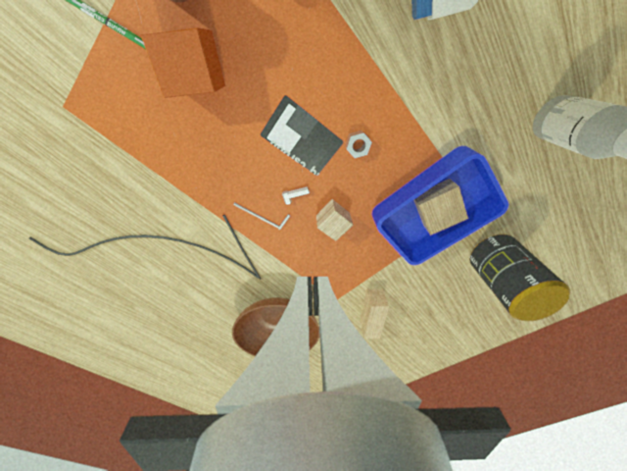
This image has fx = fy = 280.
Find out if the nut at [362, 149] is farther than 81 centimeters from the camera
Return JSON. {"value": false}
Range to the spot at pixel [283, 186] (centimeters)? Return JSON. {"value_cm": 36.3}
Give me the depth of the hex key at [294, 193]. Give it in centimeters. Return JSON. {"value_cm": 36.0}
